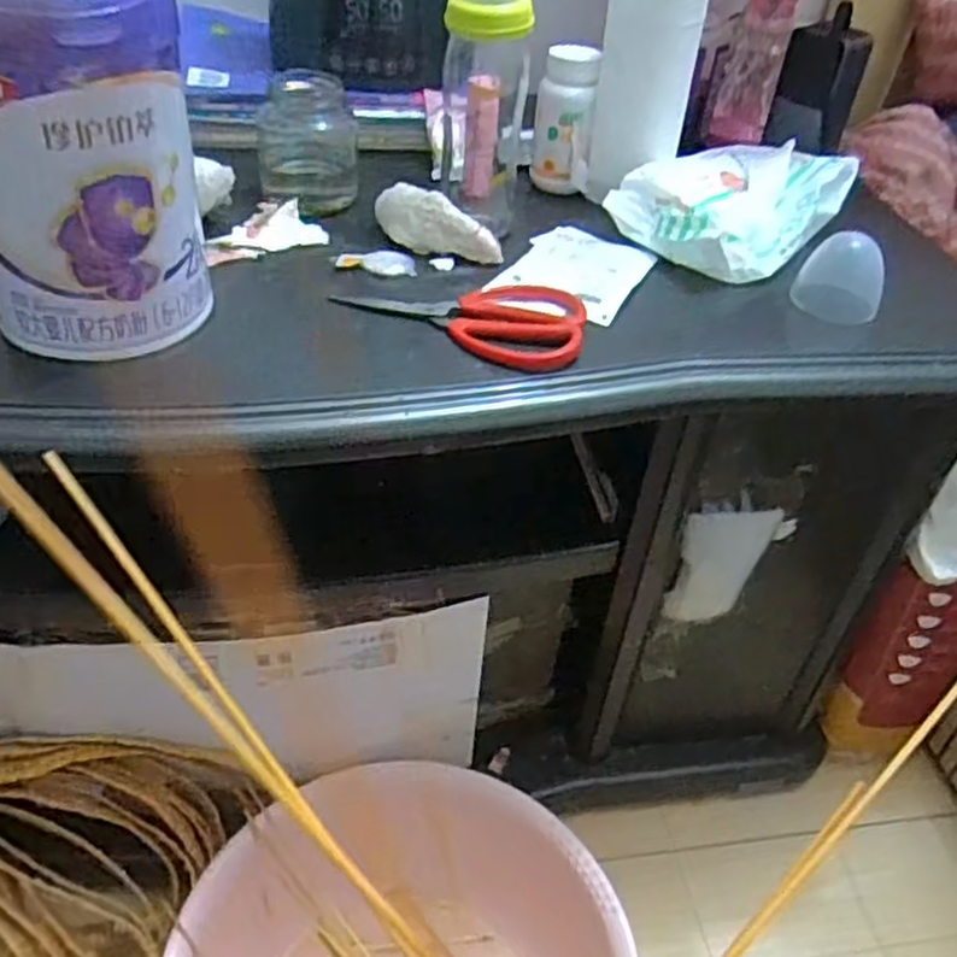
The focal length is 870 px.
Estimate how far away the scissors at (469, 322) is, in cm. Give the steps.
Edges: (333, 302), (582, 302)
Physical span across the view ≈ 16.1 cm
Apparent span = 582 - 333 = 249 px
Depth = focal length × physical span / apparent span = 870 × 16.1 / 249 = 56.3 cm
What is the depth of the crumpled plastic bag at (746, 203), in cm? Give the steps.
Edges: (601, 205), (854, 182)
Physical span across the view ≈ 19.9 cm
Apparent span = √((854 - 601)² + (205 - 182)²) = 254 px
Depth = focal length × physical span / apparent span = 870 × 19.9 / 254 = 68.2 cm
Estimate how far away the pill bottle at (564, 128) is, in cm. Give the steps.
Edges: (573, 44), (552, 194)
Physical span across the view ≈ 12.1 cm
Apparent span = √((573 - 552)² + (194 - 44)²) = 151 px
Depth = focal length × physical span / apparent span = 870 × 12.1 / 151 = 69.7 cm
